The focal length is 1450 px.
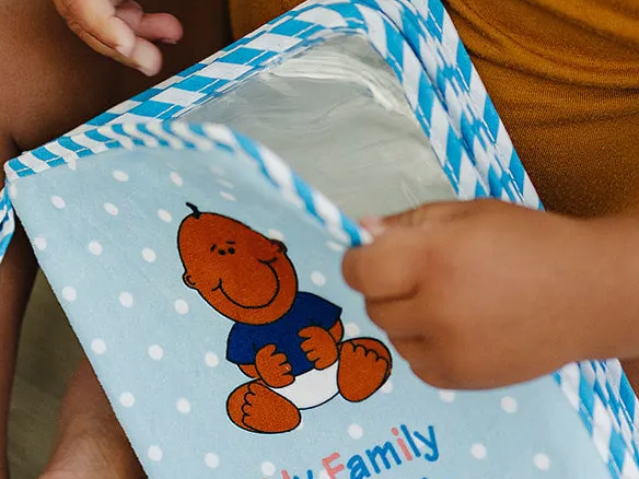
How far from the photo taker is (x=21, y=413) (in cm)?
71

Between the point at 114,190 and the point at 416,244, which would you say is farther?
the point at 114,190

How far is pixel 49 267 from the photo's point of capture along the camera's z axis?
22.2 inches

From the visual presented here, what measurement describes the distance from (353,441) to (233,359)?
0.05 metres

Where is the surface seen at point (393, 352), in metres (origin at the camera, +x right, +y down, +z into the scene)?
(0.03, 0.04, 0.53)

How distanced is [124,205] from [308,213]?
139mm

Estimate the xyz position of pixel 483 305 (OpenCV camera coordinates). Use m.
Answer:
(0.05, 0.02, 0.44)

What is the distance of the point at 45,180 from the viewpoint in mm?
553

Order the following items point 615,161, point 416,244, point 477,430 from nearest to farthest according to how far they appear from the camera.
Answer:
point 416,244 → point 477,430 → point 615,161

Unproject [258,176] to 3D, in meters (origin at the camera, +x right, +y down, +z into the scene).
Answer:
(-0.02, -0.02, 0.42)

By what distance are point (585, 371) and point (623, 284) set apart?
5 centimetres

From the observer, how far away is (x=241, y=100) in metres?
0.52

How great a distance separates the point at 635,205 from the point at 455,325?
0.23m

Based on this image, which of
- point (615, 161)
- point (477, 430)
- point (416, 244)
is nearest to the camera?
point (416, 244)

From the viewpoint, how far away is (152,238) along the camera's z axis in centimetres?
54

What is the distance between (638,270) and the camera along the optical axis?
47 centimetres

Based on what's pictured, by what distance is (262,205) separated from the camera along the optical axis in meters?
0.48

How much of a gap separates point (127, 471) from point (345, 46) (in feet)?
0.76

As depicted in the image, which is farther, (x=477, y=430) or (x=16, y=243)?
(x=16, y=243)

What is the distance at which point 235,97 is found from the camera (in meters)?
0.53

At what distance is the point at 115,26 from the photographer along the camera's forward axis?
58cm

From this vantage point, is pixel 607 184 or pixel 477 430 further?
pixel 607 184

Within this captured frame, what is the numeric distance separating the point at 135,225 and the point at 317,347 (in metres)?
0.08
